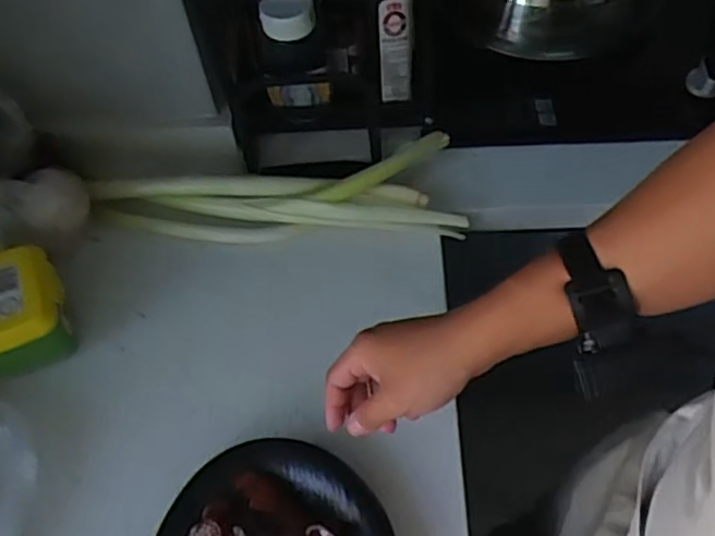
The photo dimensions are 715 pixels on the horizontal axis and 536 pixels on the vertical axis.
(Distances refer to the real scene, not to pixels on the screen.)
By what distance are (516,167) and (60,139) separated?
1.592 feet

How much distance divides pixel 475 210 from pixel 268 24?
27.9 centimetres

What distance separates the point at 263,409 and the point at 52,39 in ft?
1.395

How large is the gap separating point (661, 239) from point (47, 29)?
23.84 inches

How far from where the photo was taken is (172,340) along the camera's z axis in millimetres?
666

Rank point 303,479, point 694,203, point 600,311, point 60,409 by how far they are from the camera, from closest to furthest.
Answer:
1. point 694,203
2. point 600,311
3. point 303,479
4. point 60,409

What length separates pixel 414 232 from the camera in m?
0.698

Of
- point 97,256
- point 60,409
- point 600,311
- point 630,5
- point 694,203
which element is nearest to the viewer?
point 694,203

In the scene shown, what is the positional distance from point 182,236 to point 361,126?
0.228m

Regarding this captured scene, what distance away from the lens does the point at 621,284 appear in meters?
0.428

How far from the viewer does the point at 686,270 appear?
1.351ft

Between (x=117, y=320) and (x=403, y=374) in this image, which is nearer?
(x=403, y=374)

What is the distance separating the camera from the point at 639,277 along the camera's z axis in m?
0.421

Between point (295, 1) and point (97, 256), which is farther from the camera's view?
point (97, 256)

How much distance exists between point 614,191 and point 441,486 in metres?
0.361

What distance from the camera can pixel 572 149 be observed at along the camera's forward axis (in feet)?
2.500

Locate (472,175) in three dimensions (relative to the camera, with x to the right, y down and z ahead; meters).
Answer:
(0.124, -0.099, 0.754)

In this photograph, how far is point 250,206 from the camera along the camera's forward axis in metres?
0.719

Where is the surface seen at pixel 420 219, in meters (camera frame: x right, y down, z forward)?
(0.063, -0.049, 0.702)

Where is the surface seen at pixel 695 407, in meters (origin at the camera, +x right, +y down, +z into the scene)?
(0.231, 0.095, 0.478)

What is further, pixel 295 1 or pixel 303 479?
pixel 295 1

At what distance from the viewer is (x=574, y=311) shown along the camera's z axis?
443mm

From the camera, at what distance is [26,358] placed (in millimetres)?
660
